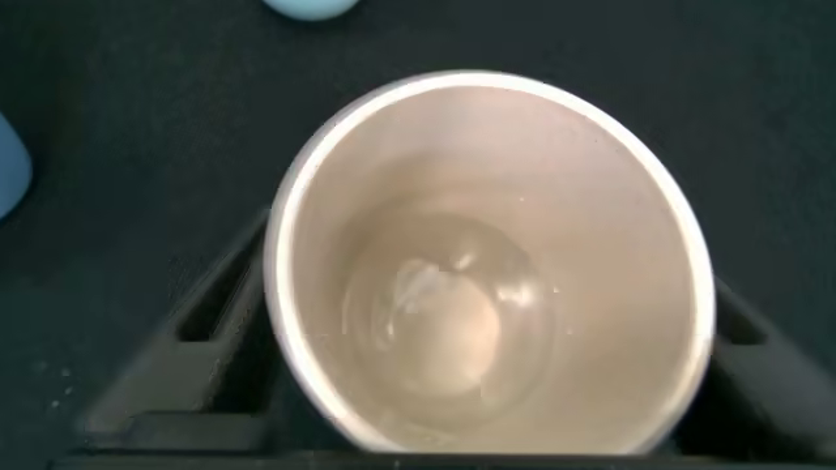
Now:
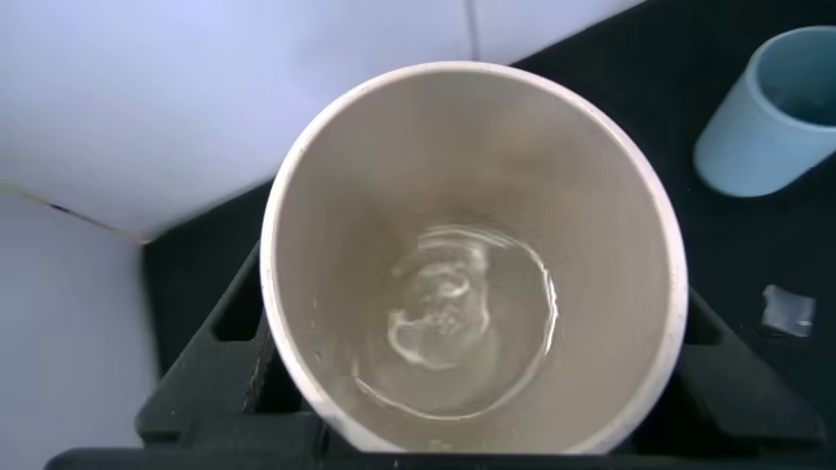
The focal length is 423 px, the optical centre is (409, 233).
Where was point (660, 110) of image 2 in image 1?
out of view
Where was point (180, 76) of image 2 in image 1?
out of view
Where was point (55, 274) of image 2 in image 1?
out of view
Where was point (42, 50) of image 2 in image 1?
out of view
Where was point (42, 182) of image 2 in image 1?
out of view
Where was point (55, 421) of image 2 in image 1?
out of view
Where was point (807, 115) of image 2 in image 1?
out of view
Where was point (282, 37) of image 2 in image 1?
out of view
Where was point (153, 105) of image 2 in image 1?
out of view
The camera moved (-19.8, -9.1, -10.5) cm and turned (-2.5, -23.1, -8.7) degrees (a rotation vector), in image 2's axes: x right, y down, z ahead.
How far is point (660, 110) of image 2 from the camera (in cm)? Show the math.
Match in image 1: out of view, so can't triangulate
Depth ≈ 35.7 cm
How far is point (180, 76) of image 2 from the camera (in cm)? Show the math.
Match in image 1: out of view, so can't triangulate
Depth ≈ 31.1 cm
